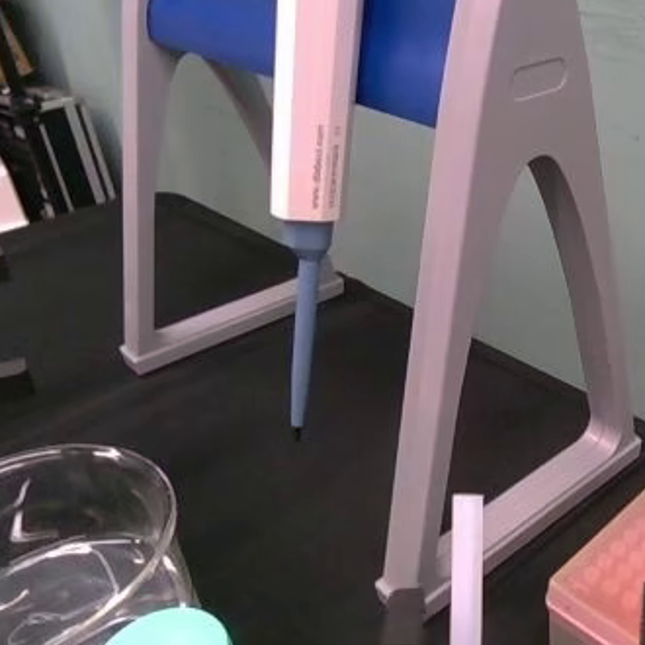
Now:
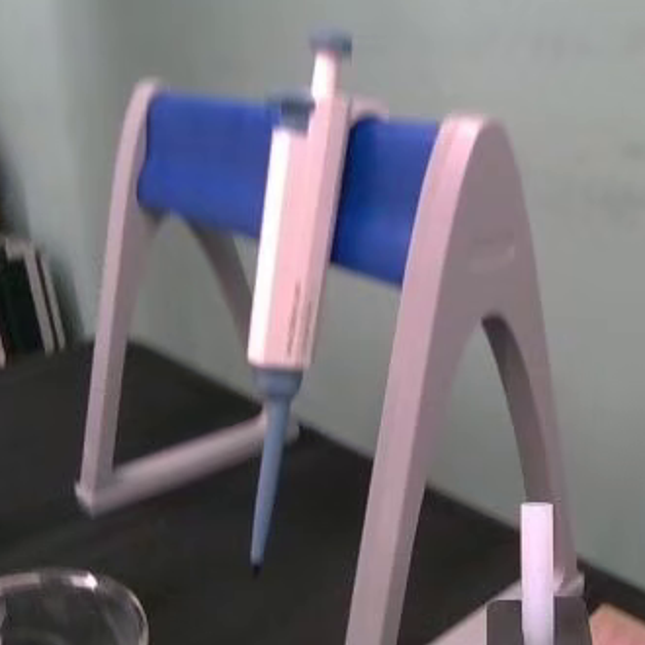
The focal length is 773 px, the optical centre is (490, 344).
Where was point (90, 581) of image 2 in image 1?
[114, 455]
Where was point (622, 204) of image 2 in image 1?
out of view
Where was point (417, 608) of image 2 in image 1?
[465, 473]
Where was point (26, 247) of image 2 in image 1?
[65, 97]
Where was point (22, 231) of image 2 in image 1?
[60, 80]
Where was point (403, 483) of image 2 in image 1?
[445, 346]
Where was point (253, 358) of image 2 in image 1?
[276, 211]
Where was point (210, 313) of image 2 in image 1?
[253, 163]
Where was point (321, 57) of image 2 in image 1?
out of view
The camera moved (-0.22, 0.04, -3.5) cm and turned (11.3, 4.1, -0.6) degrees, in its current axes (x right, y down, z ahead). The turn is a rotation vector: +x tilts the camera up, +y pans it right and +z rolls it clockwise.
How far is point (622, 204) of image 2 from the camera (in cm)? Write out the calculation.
Match in image 1: out of view, so can't triangulate
Estimated depth ~ 69.9 cm
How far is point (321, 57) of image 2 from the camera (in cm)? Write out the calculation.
Match in image 1: out of view, so can't triangulate
Estimated depth ~ 32.4 cm
